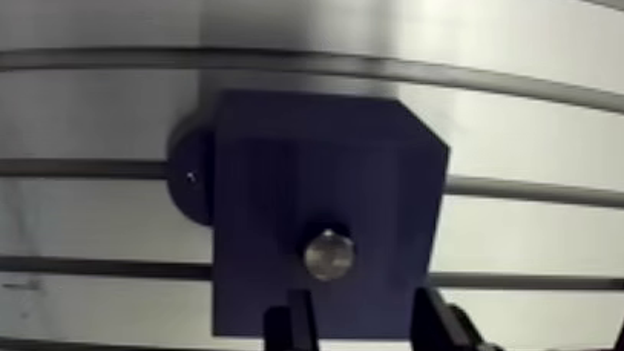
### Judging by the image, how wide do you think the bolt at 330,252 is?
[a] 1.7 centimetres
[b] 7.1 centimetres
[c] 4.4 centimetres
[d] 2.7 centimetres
[a]

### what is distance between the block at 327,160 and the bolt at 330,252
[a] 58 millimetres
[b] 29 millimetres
[b]

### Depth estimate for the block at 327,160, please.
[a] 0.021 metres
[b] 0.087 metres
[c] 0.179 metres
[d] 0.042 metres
[c]

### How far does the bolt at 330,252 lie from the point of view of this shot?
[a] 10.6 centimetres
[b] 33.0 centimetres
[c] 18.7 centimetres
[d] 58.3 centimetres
[c]

